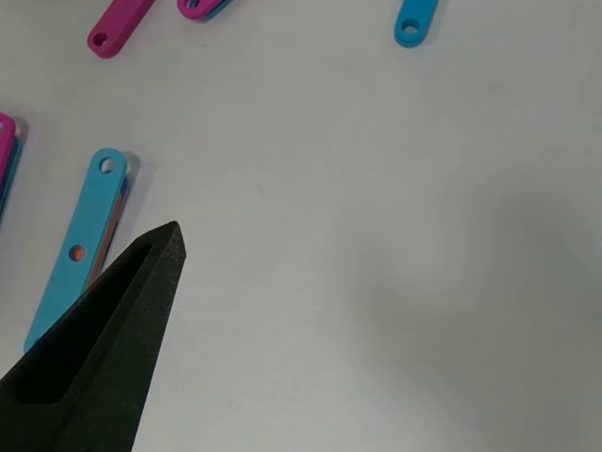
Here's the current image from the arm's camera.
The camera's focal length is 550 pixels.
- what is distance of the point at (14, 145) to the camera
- 34.0 cm
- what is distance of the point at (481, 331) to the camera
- 26.1 cm
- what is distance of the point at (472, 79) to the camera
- 30.0 cm
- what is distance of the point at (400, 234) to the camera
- 28.2 cm
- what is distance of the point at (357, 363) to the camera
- 26.7 cm
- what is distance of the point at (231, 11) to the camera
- 34.0 cm
